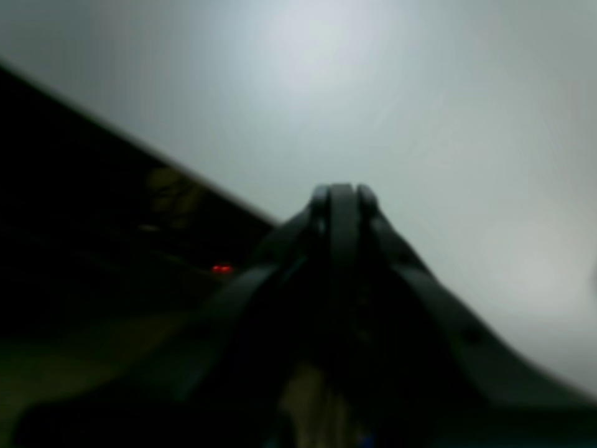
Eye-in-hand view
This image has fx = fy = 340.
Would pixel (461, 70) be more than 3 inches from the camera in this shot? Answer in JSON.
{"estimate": true}
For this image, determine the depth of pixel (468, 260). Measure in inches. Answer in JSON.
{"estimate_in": 7.8}
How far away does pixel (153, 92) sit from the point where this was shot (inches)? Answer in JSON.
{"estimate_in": 6.2}
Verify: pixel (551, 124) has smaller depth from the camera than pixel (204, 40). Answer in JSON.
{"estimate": false}
